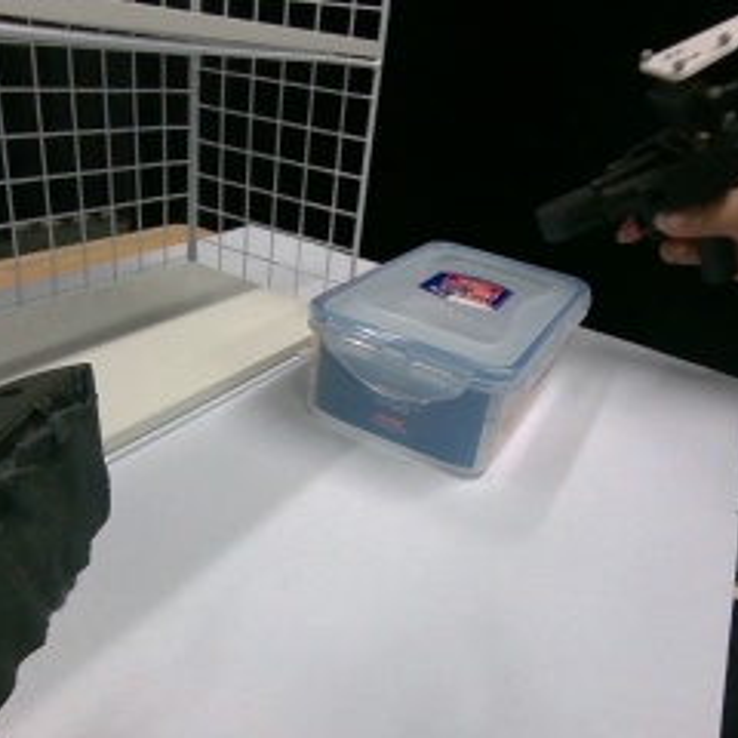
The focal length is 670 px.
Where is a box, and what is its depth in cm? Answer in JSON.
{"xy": [447, 352], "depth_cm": 33.0}
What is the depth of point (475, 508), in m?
0.330
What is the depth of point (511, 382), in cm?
31.8
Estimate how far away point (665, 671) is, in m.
0.253
